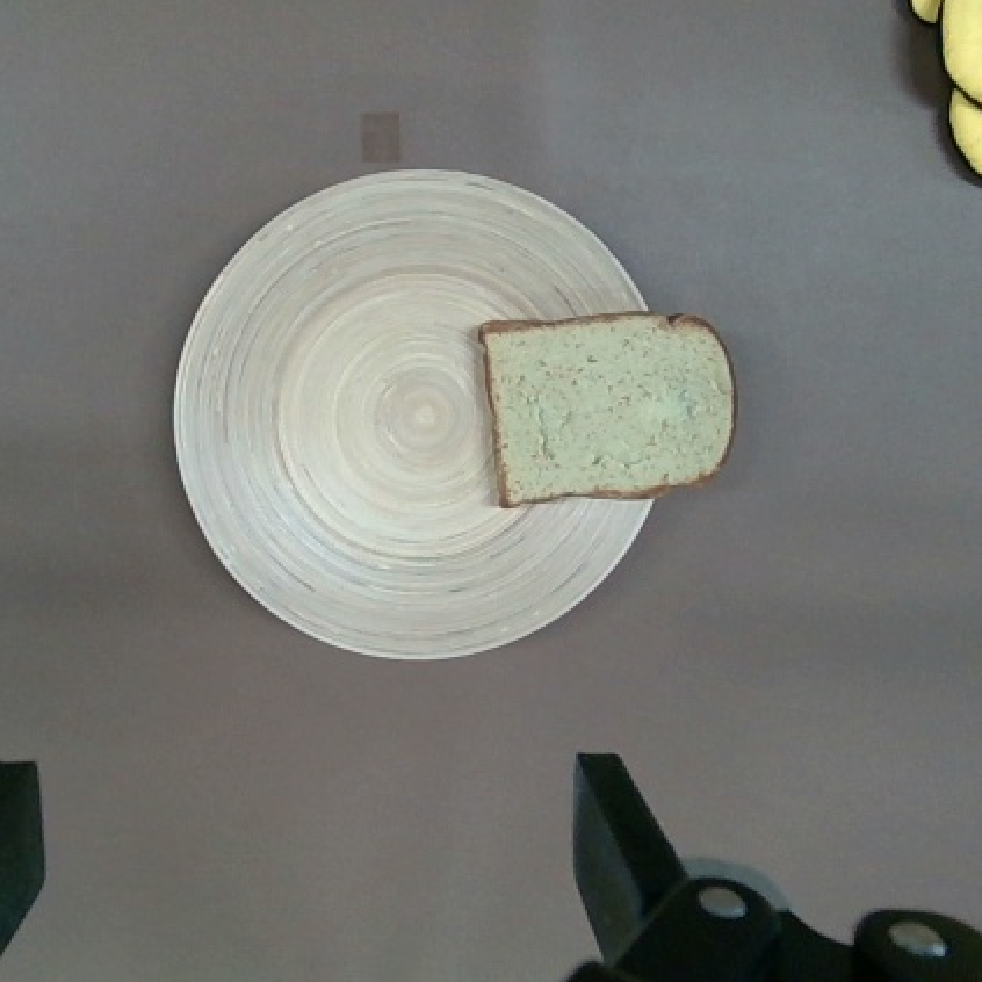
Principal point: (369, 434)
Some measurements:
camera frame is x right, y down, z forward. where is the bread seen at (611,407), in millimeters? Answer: [143, -16, 532]
